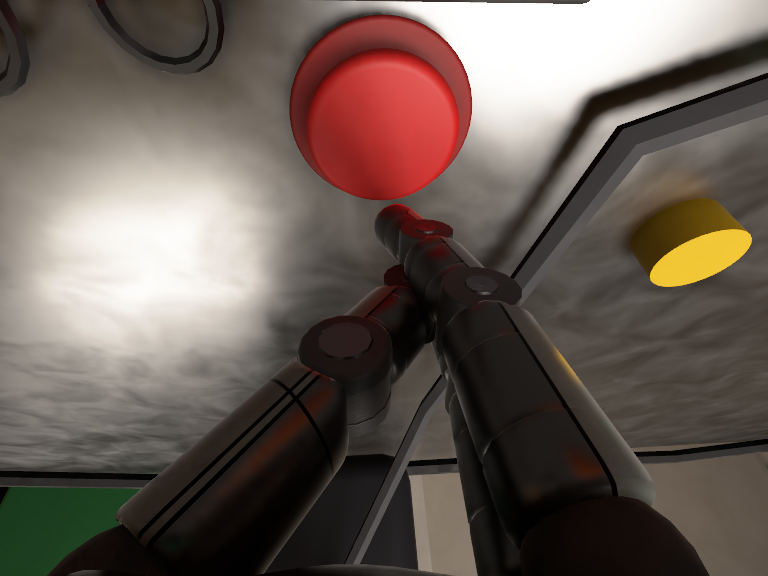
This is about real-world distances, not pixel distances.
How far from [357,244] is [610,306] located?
0.697ft

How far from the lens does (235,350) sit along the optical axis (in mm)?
300

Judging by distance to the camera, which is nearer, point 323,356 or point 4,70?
point 323,356

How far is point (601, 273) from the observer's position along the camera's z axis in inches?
9.64

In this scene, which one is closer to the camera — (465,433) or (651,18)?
(465,433)

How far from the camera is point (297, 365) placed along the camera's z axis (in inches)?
2.76

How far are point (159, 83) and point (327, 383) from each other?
0.14 m

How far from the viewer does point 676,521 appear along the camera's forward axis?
2812 mm

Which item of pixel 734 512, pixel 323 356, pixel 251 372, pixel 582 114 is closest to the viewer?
pixel 323 356

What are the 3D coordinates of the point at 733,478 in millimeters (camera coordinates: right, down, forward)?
(2992, 1631, 3014)

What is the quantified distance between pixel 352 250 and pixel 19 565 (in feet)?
6.74

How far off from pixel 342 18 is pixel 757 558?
4.40m

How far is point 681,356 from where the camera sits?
36.6 centimetres

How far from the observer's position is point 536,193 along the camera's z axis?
0.611 ft

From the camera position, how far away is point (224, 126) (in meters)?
0.15

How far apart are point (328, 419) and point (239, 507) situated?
0.73 inches

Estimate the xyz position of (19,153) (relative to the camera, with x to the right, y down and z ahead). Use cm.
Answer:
(-15.8, -5.8, 15.2)

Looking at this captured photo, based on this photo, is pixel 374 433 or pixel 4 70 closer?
pixel 4 70

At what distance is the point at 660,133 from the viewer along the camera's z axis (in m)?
0.13

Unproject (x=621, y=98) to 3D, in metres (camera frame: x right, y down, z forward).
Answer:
(0.100, -0.080, 0.149)

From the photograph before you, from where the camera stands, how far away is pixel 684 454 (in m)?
0.70

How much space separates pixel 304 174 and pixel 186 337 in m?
0.19

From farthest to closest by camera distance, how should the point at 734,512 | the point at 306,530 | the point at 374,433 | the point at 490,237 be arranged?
1. the point at 734,512
2. the point at 374,433
3. the point at 306,530
4. the point at 490,237
